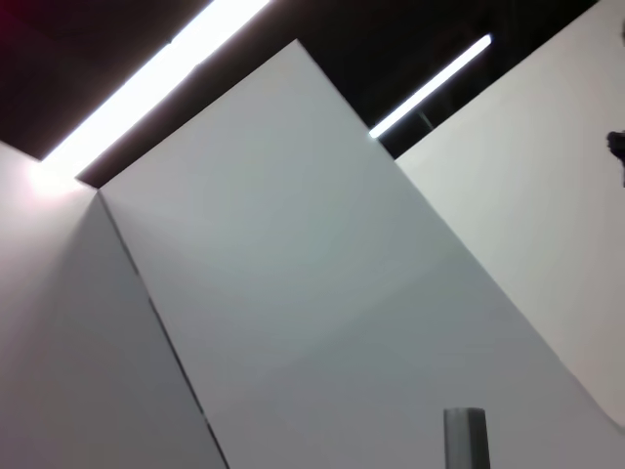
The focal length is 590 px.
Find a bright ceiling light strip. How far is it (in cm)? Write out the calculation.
Position in the image: (222, 19)
Edges: (142, 67), (167, 94)
Span in the image = √((167 − 142)² + (94 − 67)²) = 37 px
True span ≈ 20.8 cm
Distance = focal length × true span / span in the image = 590 × 20.8 / 37 = 331.7 cm
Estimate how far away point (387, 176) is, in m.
0.81
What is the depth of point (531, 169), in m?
2.90
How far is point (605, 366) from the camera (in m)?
2.46
